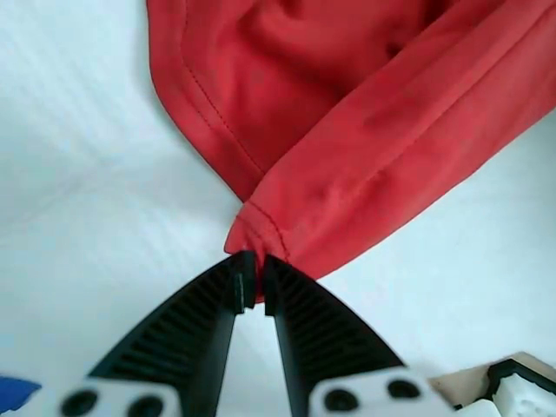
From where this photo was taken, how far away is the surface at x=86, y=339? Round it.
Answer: 0.23 m
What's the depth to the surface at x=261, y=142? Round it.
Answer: 0.18 m
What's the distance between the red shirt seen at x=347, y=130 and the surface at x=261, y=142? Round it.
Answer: 0.04 m
